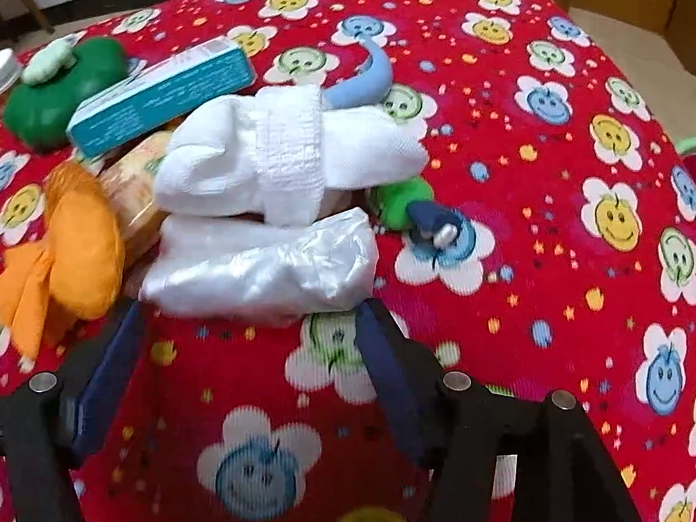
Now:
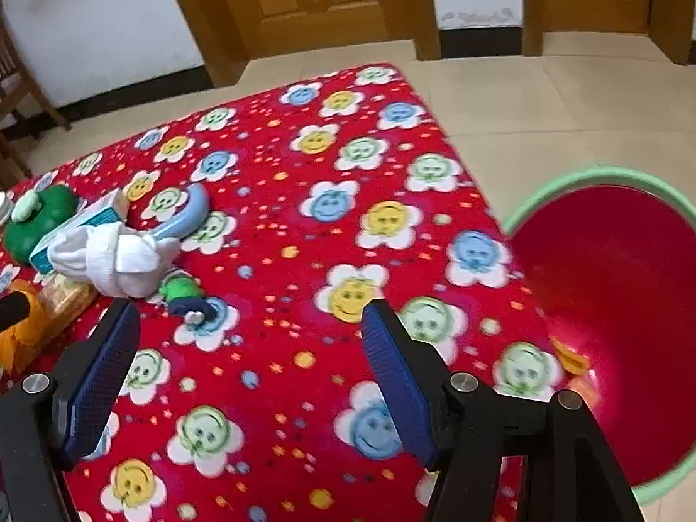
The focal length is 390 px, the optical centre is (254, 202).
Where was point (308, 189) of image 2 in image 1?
[513, 81]
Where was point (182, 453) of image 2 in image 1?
hidden
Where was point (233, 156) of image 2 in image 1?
[388, 25]
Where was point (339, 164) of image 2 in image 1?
[533, 62]
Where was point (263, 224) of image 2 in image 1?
[477, 111]
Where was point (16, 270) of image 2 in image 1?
[23, 159]
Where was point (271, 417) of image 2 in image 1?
[574, 385]
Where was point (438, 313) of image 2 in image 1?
[684, 247]
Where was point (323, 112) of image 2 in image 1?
[483, 4]
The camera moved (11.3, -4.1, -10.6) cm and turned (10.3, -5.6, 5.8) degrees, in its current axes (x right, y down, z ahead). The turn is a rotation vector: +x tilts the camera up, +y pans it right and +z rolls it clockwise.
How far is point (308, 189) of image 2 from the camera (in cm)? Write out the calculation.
Match in image 1: (513, 81)
Lens distortion: too large to triangulate
Depth by eye ≈ 27.1 cm
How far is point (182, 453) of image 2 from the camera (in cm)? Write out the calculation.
Match in image 1: hidden, so can't triangulate
Depth by eye ≈ 16.8 cm
